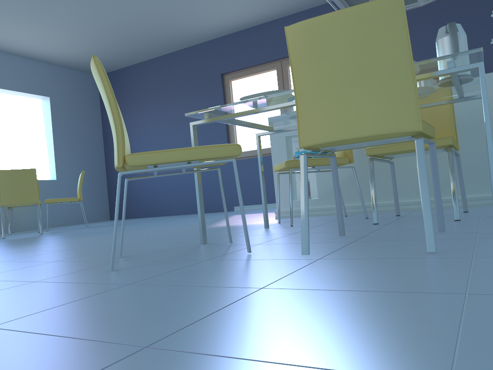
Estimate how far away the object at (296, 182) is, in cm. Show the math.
Edges: (296, 159), (296, 200)
Actual span ≈ 34.0 cm
Span in pixels = 200 - 159 = 41 px
Focal length ≈ 430 px
Depth = focal length · actual span / span in pixels = 430 · 34.0 / 41 = 356.6 cm
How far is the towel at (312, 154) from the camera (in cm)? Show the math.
Edges: (294, 154), (335, 153)
Actual span ≈ 24.9 cm
Span in pixels = √((335 - 294)² + (154 - 153)²) = 41 px
Depth = focal length · actual span / span in pixels = 430 · 24.9 / 41 = 261.1 cm
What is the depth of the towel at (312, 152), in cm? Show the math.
Edges: (294, 152), (334, 152)
Actual span ≈ 24.7 cm
Span in pixels = 334 - 294 = 40 px
Depth = focal length · actual span / span in pixels = 430 · 24.7 / 40 = 265.5 cm
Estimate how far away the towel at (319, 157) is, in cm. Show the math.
Edges: (307, 158), (329, 158)
Actual span ≈ 13.8 cm
Span in pixels = 329 - 307 = 22 px
Depth = focal length · actual span / span in pixels = 430 · 13.8 / 22 = 269.7 cm
